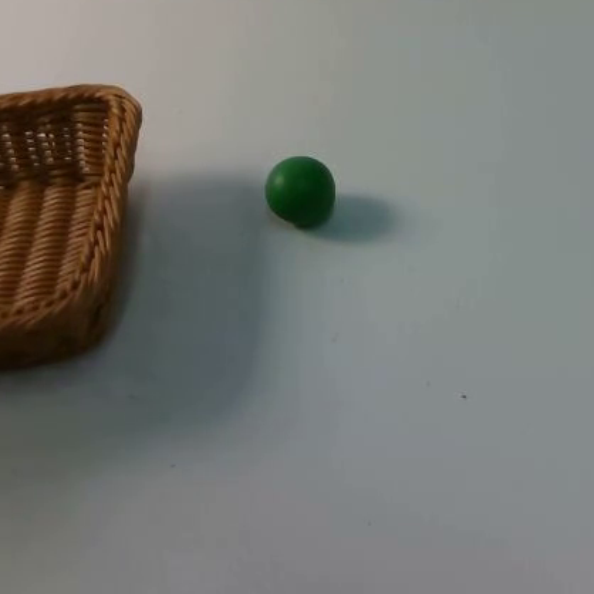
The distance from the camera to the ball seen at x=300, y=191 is 53.3 cm.
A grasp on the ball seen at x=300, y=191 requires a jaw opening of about 4.4 cm.
